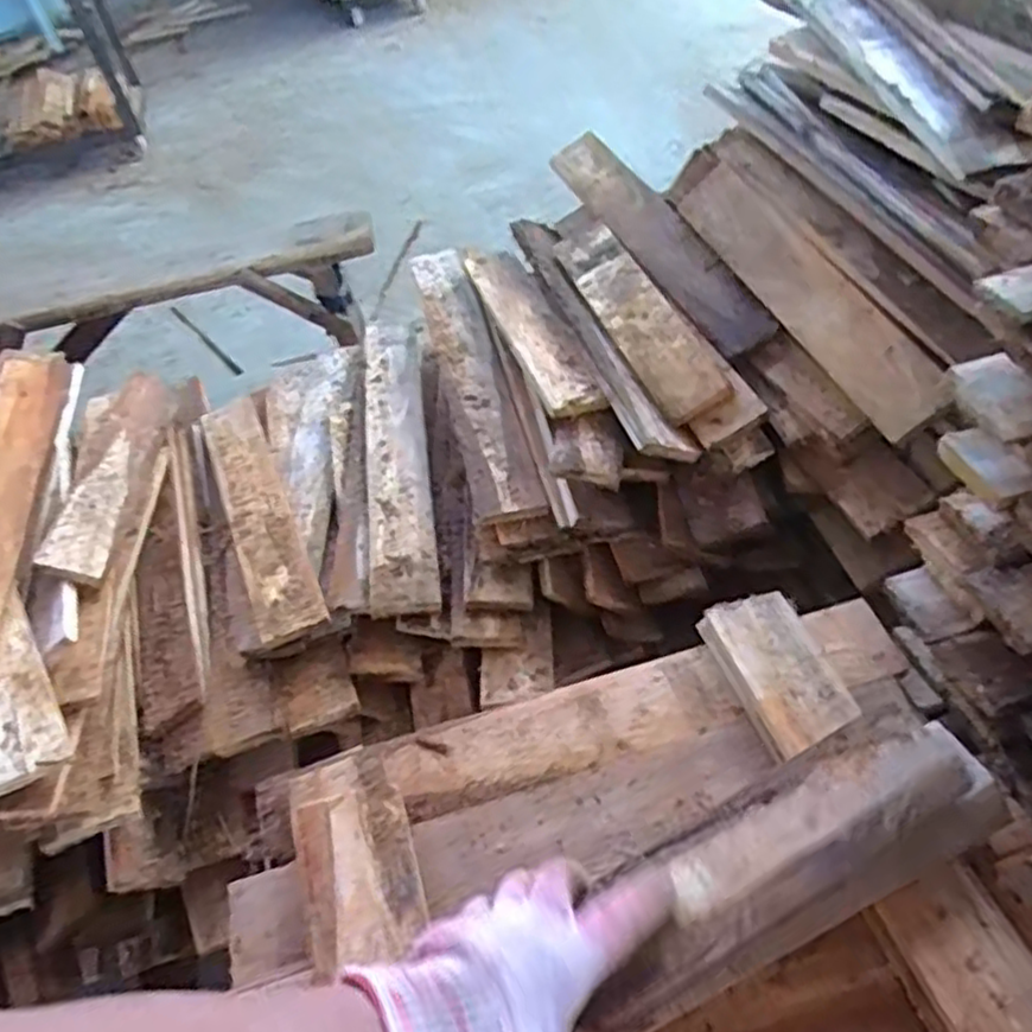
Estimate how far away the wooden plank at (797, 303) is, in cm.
84.5
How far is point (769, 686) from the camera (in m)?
0.598
